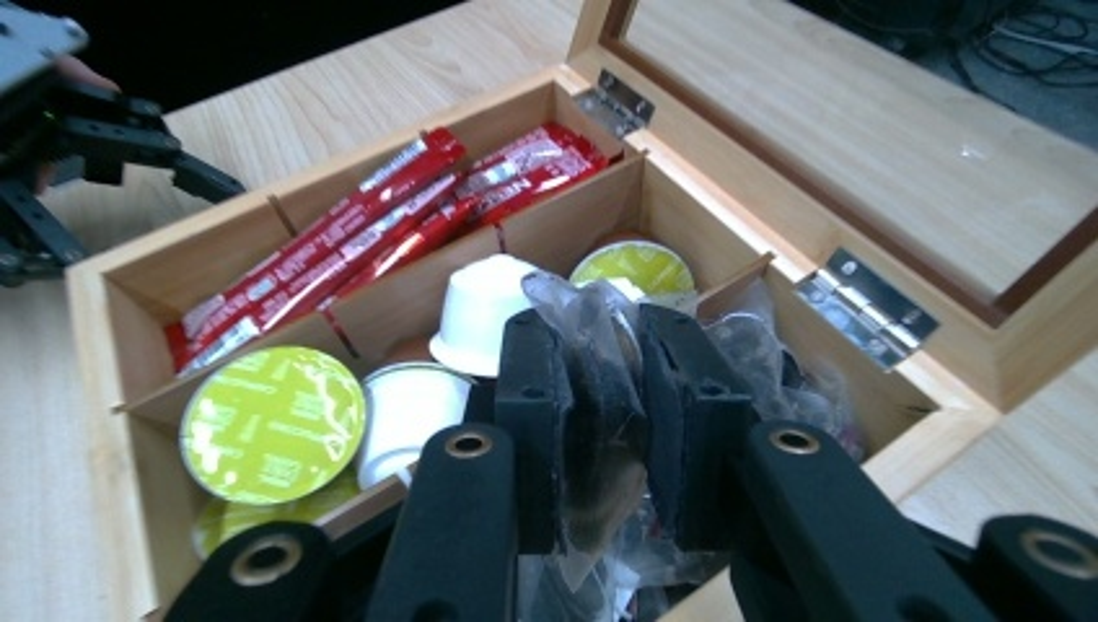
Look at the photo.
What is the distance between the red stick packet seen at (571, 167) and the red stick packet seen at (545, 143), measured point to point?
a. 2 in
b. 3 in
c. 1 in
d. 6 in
c.
